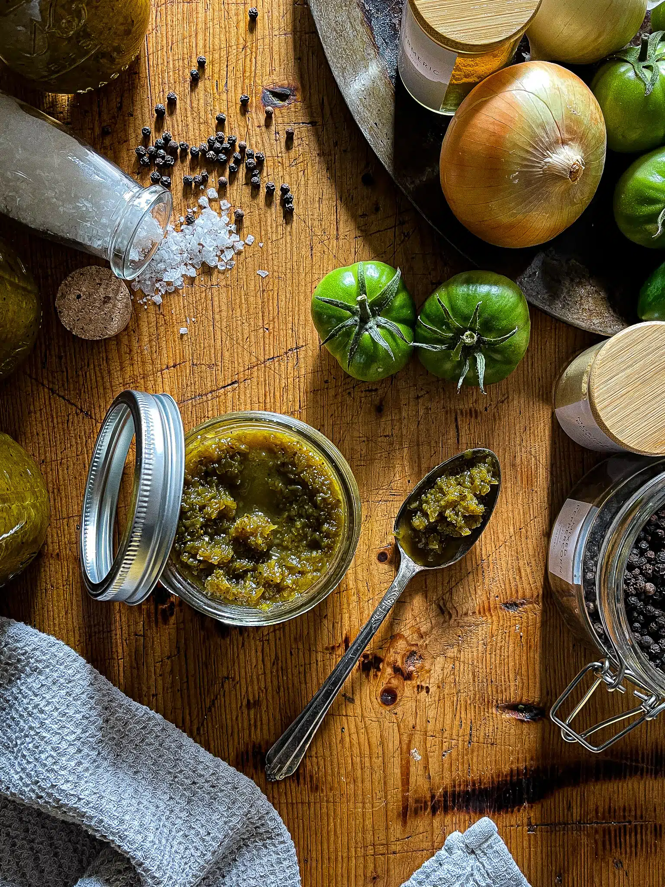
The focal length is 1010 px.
(1) Estimate the camera's range to the pickle jar seen at (x=164, y=506). Round it.
Solution: 14in.
(2) Estimate the camera's range to pixel (x=27, y=375). Round it.
Solution: 16in.
(3) Estimate the camera's range to the yellow onion seen at (x=524, y=153). Round it.
Solution: 14in.
(4) Estimate the camera's range to the cork stopper seen at (x=93, y=303). Round it.
Solution: 16in.
(5) Estimate the camera's range to the green tomato seen at (x=473, y=329). Round it.
Solution: 15in.
(6) Estimate the camera's range to the antique silver spoon seen at (x=406, y=573). Round it.
Solution: 15in.
(7) What is the true 3D distance from the cork stopper seen at (x=93, y=303) to the green tomato seen at (x=473, y=329)? Round it.
Solution: 6in.
